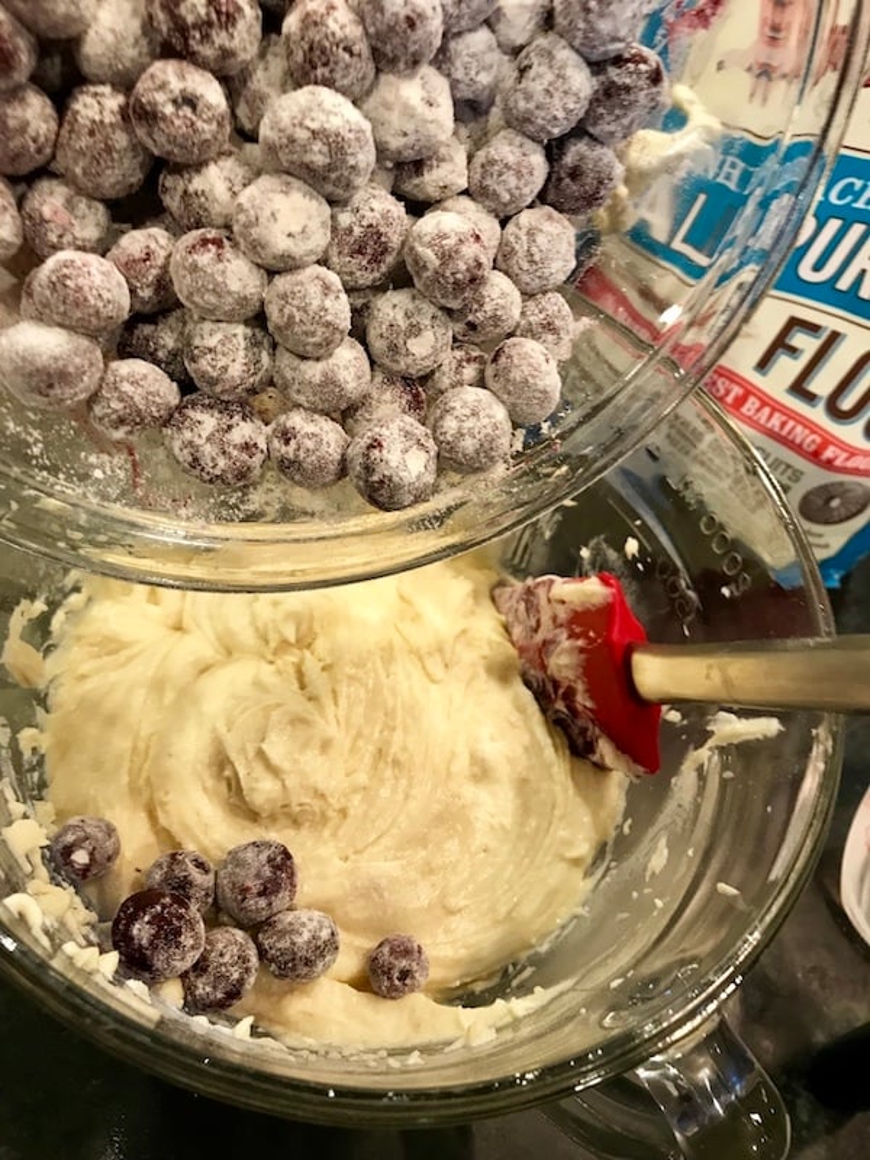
1. Which object, the pale yellow batter or the blueberry with powdery coating seen at (319, 141), has more distance to the camera?
pale yellow batter
2. Which object, the blueberry seen at (624, 94) or the red silicone spatula seen at (583, 666), has more distance to the camera?
red silicone spatula
3. Which object, the spot at (384, 905) or the spot at (34, 325), has more distance to the camera?
spot at (384, 905)
